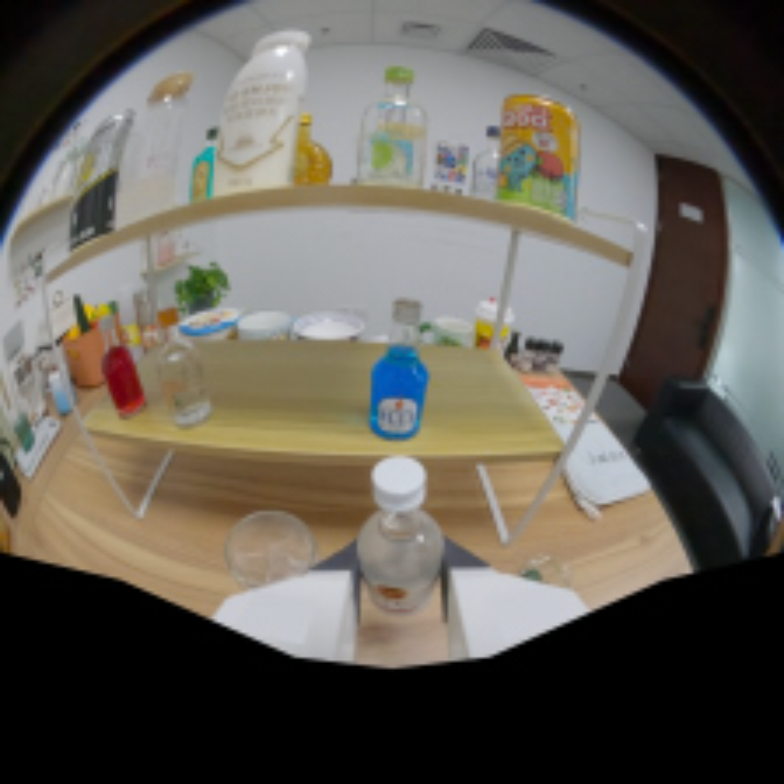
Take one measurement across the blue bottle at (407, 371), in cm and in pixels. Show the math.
Physical size: about 3.8 cm
Edge pixels: (372, 371), (428, 371)
Size in the image = 428 - 372 = 56 px
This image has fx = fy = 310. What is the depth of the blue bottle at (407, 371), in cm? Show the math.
Depth = focal length * physical size / size in the image = 310 * 3.8 / 56 = 21.0 cm
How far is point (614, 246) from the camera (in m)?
0.133
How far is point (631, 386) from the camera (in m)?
2.229
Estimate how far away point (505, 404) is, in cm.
28.1
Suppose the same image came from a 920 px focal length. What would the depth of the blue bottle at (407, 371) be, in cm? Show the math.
Depth = focal length * physical size / size in the image = 920 * 3.8 / 56 = 62.4 cm
